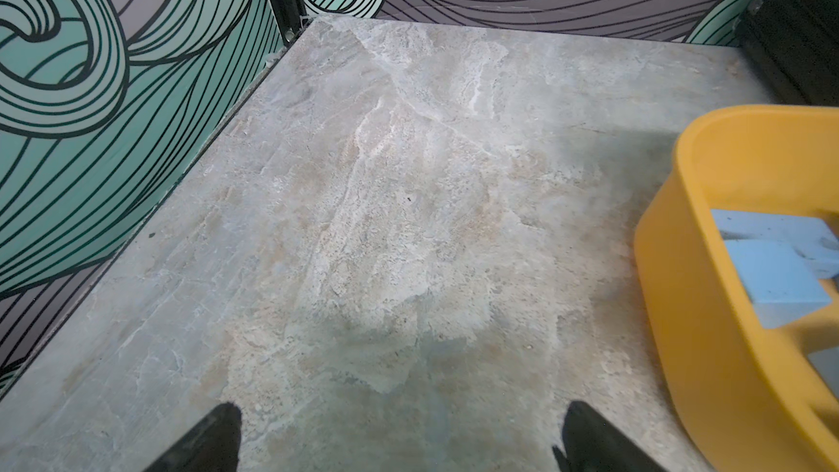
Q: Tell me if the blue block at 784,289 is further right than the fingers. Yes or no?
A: yes
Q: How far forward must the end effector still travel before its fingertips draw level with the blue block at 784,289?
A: approximately 5.2 cm
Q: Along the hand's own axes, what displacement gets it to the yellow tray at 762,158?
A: right 18.6 cm, up 4.2 cm and forward 10.2 cm
